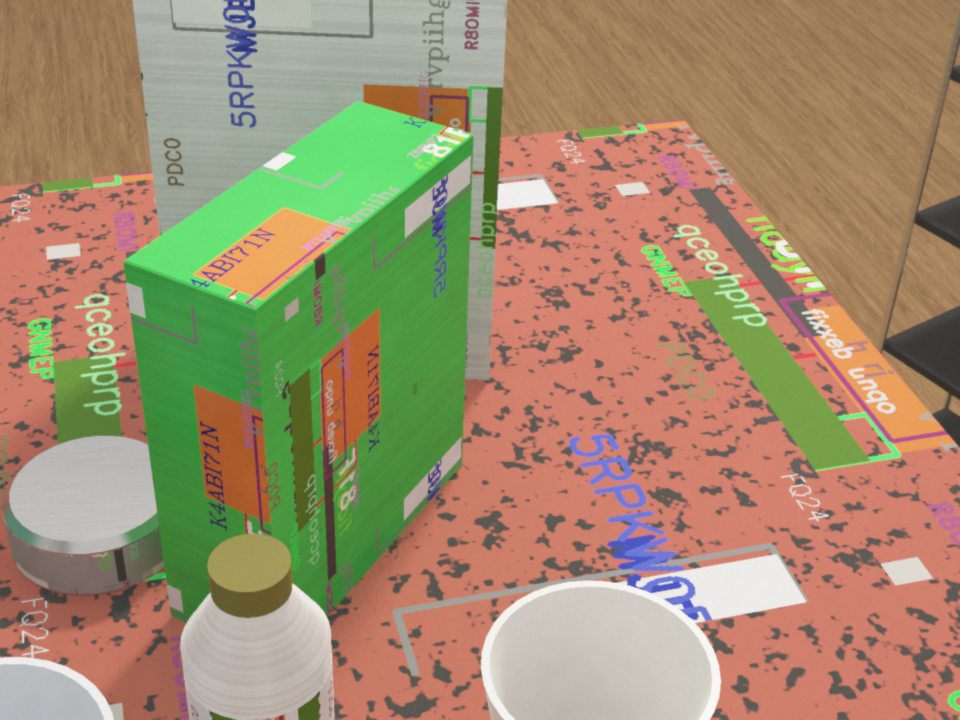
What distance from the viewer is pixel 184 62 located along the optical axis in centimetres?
71.0

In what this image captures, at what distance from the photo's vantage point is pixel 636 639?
1.914 ft

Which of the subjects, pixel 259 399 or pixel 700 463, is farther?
pixel 700 463

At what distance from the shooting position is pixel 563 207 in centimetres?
98.7

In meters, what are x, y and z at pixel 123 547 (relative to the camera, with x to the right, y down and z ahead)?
(-0.166, 0.087, 0.661)

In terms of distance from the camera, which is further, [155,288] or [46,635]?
[46,635]

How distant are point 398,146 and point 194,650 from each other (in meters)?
0.240

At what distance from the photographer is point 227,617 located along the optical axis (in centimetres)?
51.4

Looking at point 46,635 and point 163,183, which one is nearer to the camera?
point 46,635

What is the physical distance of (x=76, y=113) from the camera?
9.742 ft

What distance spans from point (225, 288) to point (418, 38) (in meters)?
0.219

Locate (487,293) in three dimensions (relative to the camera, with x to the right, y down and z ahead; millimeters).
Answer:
(4, -37, 787)

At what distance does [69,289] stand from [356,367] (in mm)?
340

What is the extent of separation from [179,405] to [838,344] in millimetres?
445

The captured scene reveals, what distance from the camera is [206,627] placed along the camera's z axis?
0.521 m

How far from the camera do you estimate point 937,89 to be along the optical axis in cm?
320.6

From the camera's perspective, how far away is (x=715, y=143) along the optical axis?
295.8cm
